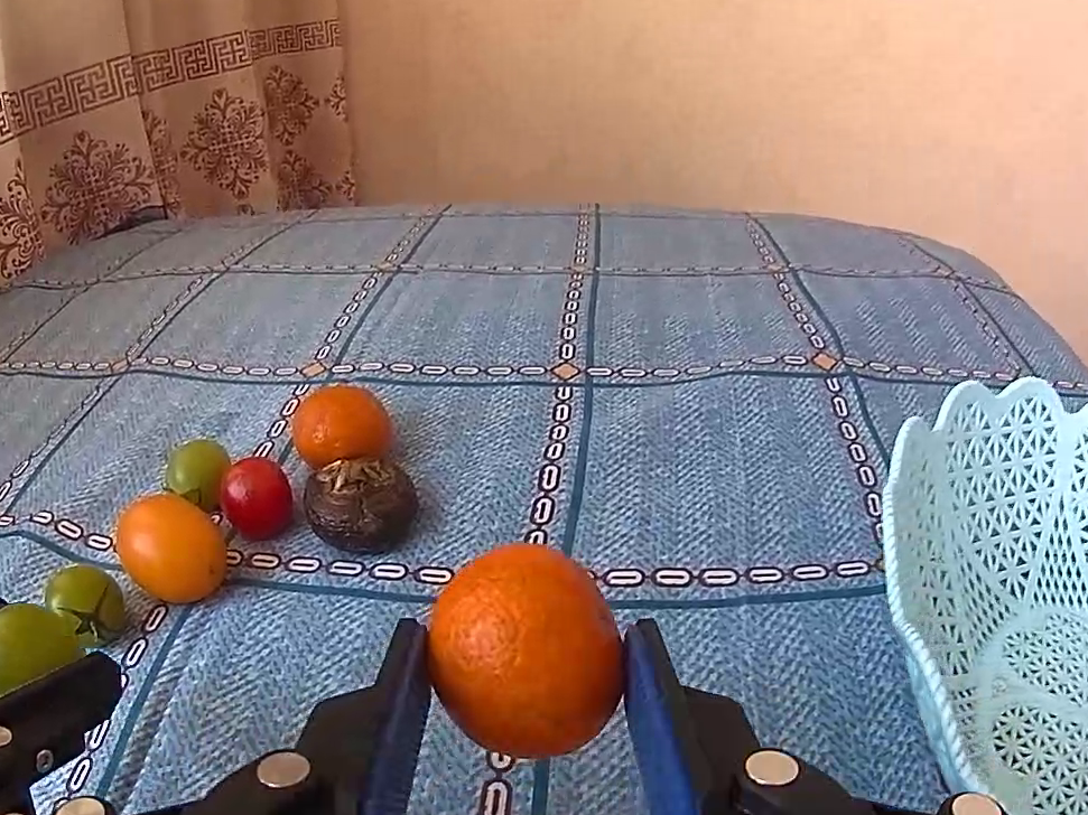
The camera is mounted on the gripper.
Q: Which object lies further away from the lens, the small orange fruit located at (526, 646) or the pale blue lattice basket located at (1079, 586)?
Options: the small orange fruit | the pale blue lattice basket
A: the pale blue lattice basket
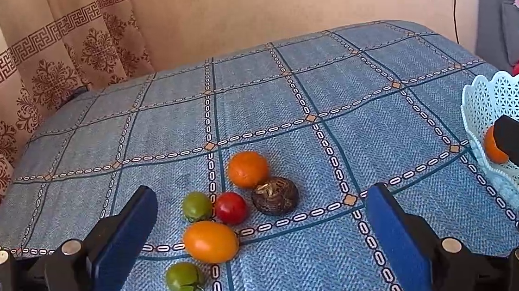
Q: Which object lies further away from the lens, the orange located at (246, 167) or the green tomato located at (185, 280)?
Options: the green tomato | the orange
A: the orange
